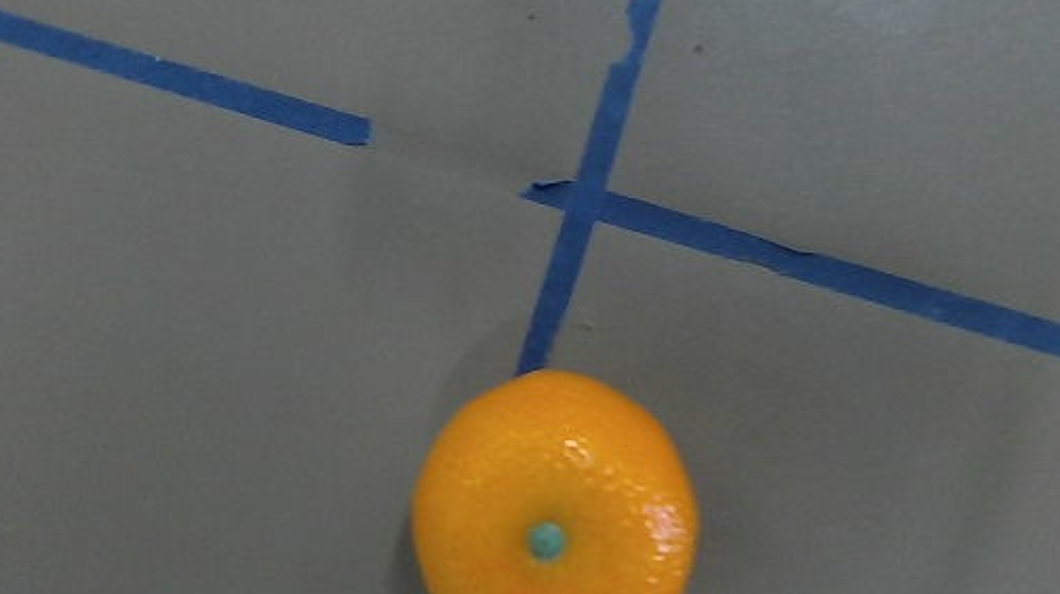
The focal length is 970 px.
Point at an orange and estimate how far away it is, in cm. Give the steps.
Position in the image: (557, 512)
Endpoints: (422, 565), (688, 476)
Span in pixels = sqrt((688 - 422)^2 + (565 - 476)^2) = 280 px
Real span ≈ 7.1 cm
Distance from the camera = focal length * real span / span in pixels = 970 * 7.1 / 280 = 24.6 cm
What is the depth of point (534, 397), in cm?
25.6
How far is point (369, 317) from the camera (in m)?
0.303
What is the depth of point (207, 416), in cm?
30.1
